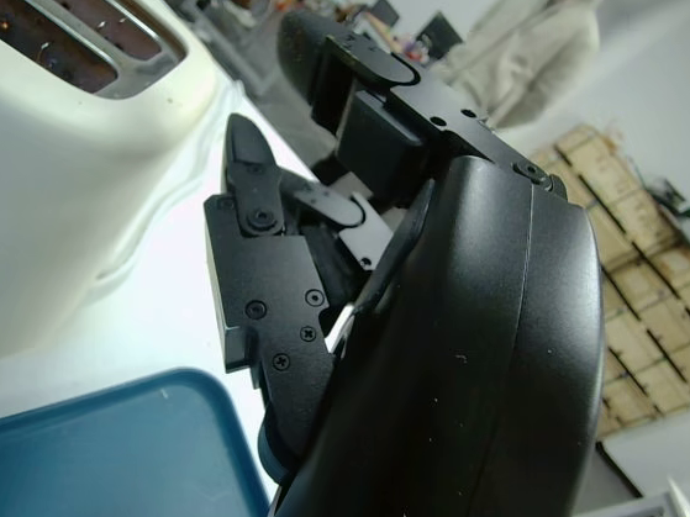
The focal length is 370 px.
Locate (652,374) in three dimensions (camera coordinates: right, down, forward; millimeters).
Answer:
(2225, 839, 2720)

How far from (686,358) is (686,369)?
0.079 metres

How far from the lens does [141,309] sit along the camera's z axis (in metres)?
0.262

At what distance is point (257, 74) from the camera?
2.467 meters

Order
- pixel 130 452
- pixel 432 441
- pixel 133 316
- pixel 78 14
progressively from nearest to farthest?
pixel 432 441
pixel 78 14
pixel 130 452
pixel 133 316

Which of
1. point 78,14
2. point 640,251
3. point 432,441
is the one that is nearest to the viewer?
point 432,441

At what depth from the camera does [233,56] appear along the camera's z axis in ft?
7.870

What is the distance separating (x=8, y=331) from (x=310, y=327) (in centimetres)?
17.8

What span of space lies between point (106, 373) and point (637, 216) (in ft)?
11.157

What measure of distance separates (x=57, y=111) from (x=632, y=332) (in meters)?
3.487

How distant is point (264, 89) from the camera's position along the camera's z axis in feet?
7.921

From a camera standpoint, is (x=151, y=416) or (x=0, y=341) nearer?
(x=0, y=341)

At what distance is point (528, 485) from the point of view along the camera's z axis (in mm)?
50

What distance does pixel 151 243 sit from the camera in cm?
29.8

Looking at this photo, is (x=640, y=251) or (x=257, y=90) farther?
(x=640, y=251)

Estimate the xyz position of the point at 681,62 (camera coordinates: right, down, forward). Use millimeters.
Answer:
(2481, -1443, 2646)

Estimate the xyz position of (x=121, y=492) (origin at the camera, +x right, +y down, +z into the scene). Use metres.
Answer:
(-0.118, 0.123, 0.197)

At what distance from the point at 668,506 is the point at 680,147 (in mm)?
2651

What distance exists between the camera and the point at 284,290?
8.2cm

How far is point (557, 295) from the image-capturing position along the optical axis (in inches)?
2.46

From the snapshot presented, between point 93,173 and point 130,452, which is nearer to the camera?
point 93,173

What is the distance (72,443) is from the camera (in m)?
0.193

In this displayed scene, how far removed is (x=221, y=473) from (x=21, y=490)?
104 millimetres
